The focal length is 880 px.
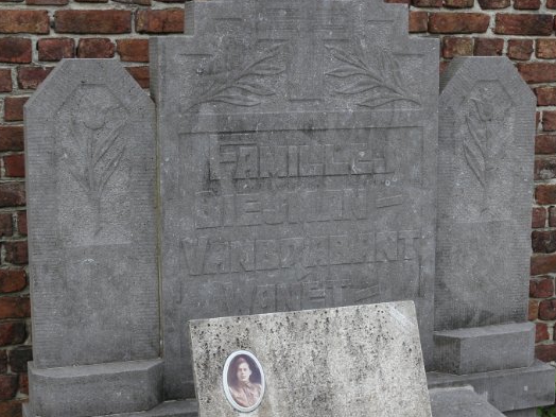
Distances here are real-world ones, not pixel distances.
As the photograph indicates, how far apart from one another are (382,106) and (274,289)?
64 centimetres

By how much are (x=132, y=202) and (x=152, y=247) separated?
144 millimetres

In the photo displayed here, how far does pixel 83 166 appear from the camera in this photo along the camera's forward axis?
2.40 m

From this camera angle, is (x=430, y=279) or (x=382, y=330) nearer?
(x=382, y=330)

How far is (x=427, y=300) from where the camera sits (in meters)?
2.79

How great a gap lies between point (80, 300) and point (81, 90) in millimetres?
584

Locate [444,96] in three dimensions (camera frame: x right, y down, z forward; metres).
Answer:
(0.52, -0.35, 2.76)

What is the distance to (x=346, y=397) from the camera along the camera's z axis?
88.1 inches

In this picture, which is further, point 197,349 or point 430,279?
point 430,279

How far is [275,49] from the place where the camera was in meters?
2.52

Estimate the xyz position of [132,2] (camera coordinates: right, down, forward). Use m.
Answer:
(-0.50, -0.70, 2.98)

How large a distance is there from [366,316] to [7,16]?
1.55m

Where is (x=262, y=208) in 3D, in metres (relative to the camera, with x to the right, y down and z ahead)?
(-0.05, 0.00, 2.57)

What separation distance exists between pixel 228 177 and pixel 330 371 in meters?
0.64

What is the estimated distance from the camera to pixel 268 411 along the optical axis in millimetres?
2170

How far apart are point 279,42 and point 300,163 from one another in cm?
36

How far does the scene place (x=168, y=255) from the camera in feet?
8.17

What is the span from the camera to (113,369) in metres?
2.45

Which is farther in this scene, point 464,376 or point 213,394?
point 464,376

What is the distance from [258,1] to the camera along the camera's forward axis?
2482mm

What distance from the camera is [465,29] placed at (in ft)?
11.1
